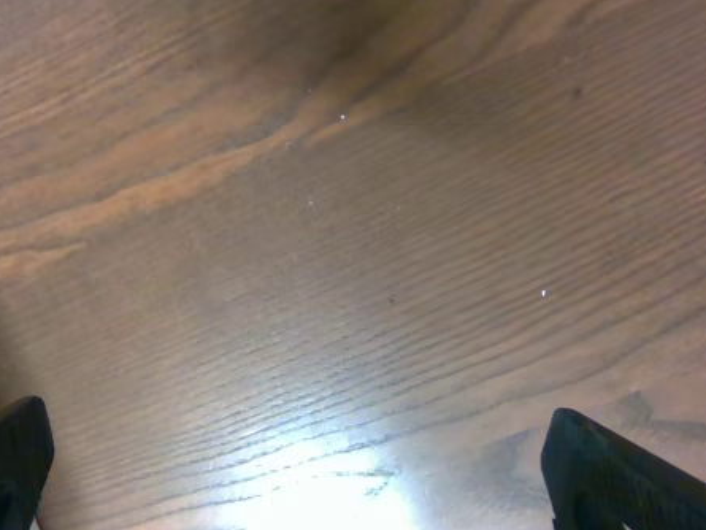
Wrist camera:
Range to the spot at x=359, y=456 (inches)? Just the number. 11
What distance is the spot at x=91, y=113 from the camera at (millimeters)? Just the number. 279
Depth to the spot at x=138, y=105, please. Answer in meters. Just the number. 0.28
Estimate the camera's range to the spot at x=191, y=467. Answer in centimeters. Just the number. 28
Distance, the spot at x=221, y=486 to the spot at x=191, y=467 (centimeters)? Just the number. 2
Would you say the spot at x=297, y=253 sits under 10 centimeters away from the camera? no
